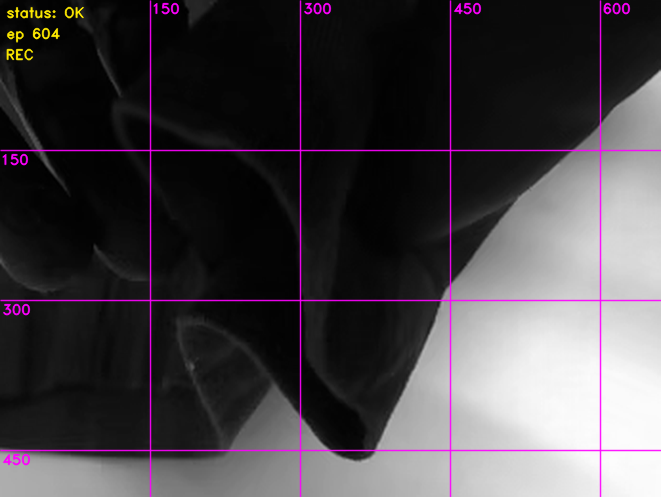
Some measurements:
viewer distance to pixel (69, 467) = 8.6 inches
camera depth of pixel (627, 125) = 9.8 inches
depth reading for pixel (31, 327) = 9.4 inches
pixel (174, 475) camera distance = 8.4 inches
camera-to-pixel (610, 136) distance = 9.8 inches
